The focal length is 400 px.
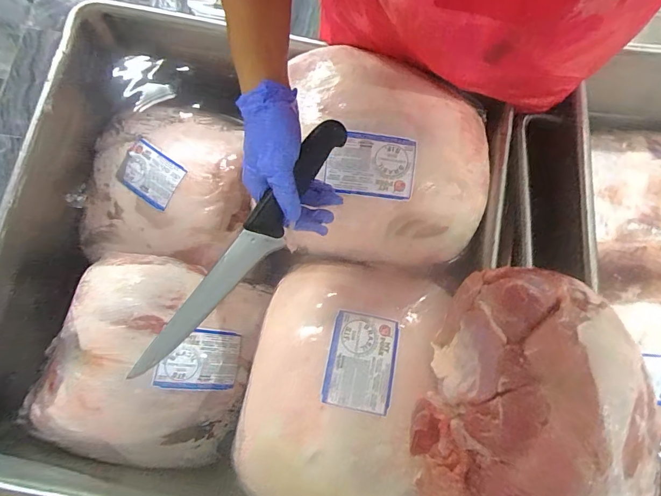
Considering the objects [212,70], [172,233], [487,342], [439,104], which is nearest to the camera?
[487,342]

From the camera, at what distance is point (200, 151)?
59.5cm

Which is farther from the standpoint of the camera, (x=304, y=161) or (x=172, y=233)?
(x=172, y=233)

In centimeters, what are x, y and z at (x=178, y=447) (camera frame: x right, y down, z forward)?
(-19.6, 25.6, 51.6)

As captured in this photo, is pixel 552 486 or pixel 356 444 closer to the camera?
pixel 552 486

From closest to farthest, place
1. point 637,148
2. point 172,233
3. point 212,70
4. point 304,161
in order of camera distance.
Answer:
1. point 304,161
2. point 172,233
3. point 212,70
4. point 637,148

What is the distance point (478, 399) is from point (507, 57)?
1.089 ft

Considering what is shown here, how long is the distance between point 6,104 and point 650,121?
1.689 m

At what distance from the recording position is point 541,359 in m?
0.326

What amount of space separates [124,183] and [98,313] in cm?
21.2

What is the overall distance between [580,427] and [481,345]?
91 millimetres

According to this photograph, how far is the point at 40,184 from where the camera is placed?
550 mm

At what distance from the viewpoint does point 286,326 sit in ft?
1.605

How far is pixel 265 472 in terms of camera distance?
450 millimetres

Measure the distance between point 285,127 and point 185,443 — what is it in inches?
16.54

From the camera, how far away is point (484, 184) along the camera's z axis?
0.543m

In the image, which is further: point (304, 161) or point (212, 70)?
point (212, 70)

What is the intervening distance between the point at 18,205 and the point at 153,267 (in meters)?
0.189

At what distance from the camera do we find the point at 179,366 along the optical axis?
0.489 metres

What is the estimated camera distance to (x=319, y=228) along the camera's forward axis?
41.1 cm

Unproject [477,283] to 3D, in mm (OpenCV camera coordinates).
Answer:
(137, 33, 373)

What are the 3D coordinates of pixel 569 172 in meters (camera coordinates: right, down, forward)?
(0.378, -0.120, 0.634)

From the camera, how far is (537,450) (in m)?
0.307
